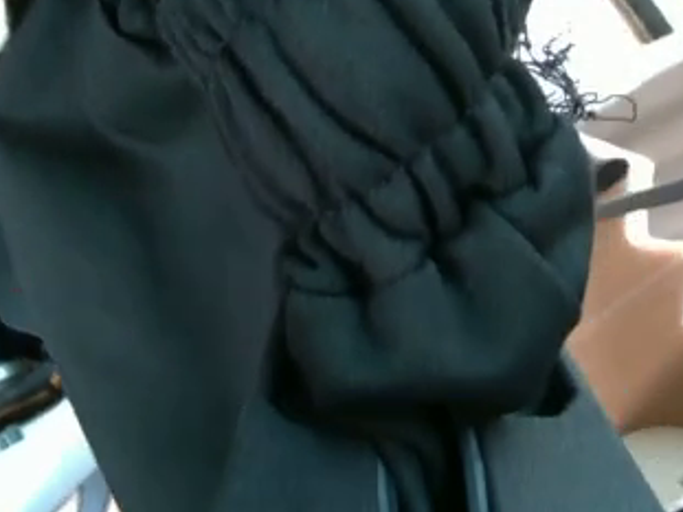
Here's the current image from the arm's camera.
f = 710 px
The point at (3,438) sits 880 mm from the camera.
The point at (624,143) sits 1014 mm from the camera.
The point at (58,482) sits 822 mm from the camera.
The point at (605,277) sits 1133 mm from the camera.
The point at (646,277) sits 1132 mm from the camera.
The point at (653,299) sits 1131 mm from the camera.
